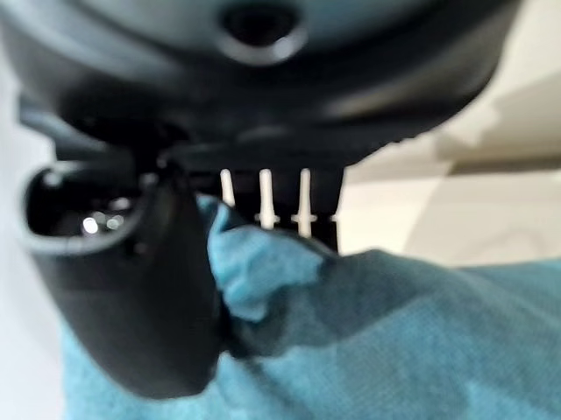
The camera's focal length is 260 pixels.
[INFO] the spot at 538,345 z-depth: 3.8 inches
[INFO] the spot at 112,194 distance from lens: 2.6 inches
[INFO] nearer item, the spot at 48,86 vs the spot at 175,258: the spot at 48,86
